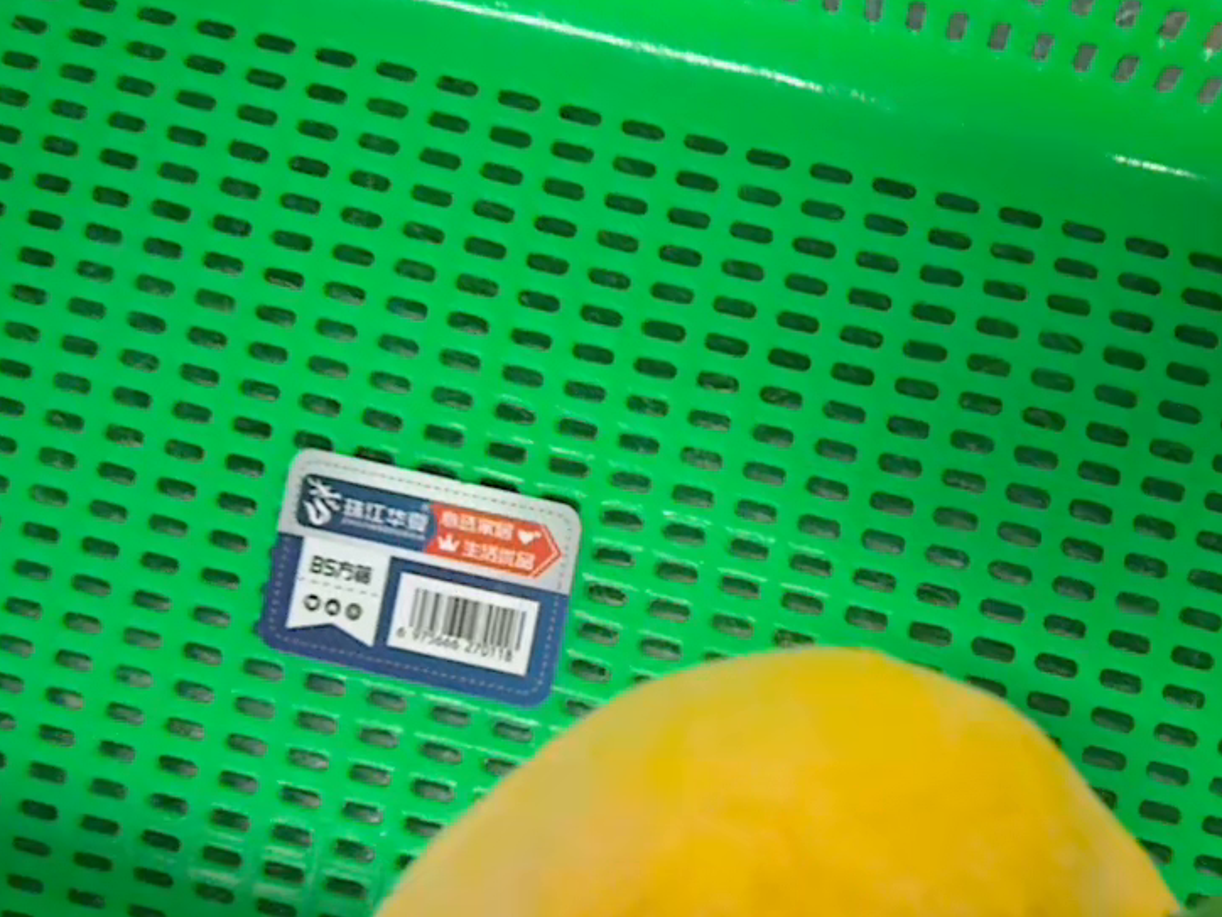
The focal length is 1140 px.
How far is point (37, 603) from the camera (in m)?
0.213
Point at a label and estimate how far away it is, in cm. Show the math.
Location: (419, 581)
Edges: (276, 546), (566, 612)
Span in the image = sqrt((566 - 276)^2 + (612 - 546)^2) = 297 px
Actual span ≈ 5.6 cm
Depth = focal length * actual span / span in the image = 1140 * 5.6 / 297 = 21.5 cm
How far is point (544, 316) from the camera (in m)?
0.211
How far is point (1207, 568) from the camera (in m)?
0.206
